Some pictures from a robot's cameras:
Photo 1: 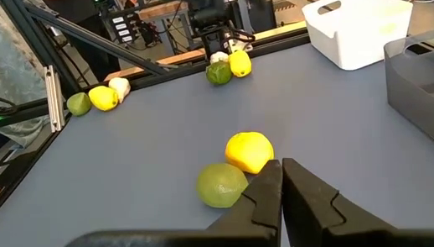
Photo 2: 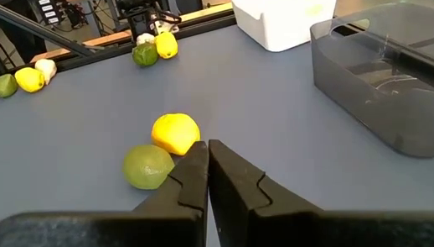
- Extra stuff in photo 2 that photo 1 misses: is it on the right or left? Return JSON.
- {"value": "right"}
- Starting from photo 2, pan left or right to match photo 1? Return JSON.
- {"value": "left"}
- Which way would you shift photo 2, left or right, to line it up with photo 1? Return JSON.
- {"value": "right"}
